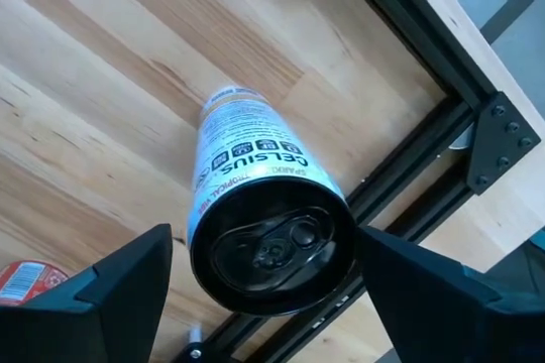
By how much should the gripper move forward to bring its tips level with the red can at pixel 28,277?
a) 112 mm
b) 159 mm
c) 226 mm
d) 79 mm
a
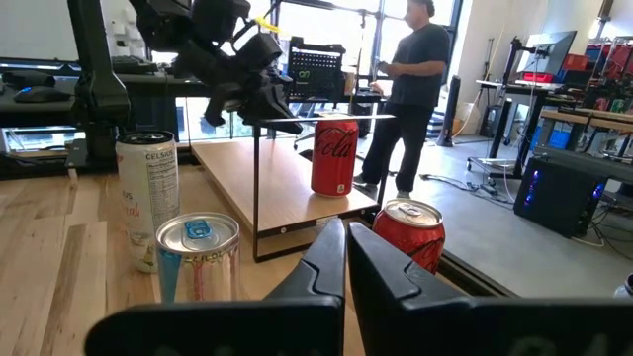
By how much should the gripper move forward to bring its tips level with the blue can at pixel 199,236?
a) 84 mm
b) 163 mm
a
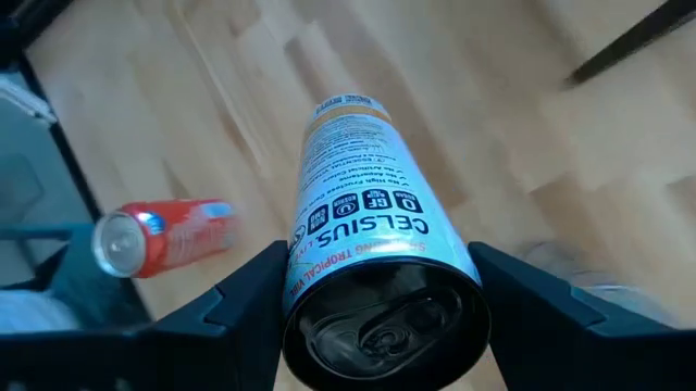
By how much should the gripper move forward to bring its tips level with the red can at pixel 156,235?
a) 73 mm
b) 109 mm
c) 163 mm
c
